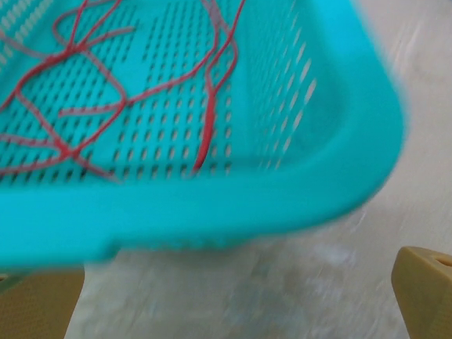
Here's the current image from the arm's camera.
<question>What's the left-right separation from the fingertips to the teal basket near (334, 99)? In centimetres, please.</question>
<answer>Right: 2.5 cm</answer>
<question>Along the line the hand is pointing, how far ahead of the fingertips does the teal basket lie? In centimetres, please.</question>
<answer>Approximately 0.8 cm</answer>
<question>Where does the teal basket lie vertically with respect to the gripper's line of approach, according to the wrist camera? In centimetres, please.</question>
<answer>Up: 4.8 cm</answer>
